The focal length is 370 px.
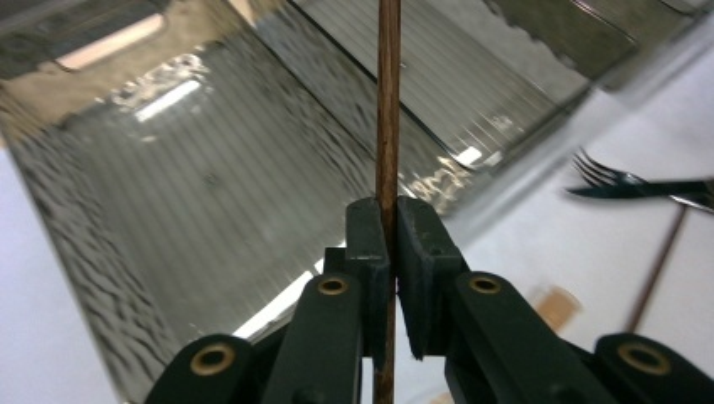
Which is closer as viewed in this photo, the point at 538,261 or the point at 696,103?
the point at 538,261

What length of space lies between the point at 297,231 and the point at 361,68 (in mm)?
115

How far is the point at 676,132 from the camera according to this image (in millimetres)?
291

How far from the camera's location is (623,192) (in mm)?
261

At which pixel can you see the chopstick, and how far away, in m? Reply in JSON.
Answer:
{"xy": [388, 127], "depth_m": 0.093}

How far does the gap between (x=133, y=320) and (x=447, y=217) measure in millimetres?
202

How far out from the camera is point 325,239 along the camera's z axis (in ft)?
0.82

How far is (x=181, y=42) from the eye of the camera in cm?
31.3

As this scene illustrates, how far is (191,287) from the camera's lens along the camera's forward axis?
23.8 centimetres

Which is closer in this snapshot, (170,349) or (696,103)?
(170,349)

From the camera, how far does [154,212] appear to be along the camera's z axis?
0.26 meters

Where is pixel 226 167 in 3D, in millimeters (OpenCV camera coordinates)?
(-98, -26, 276)

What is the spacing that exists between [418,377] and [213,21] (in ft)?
1.05

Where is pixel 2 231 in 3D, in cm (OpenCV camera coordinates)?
(-25.0, 2.1, 25.6)

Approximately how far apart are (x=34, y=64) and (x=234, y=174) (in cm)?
16.5

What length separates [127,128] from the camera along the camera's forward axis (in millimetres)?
291

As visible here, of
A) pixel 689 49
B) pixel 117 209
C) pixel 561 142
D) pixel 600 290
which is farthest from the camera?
pixel 689 49

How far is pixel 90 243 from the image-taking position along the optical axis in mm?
204
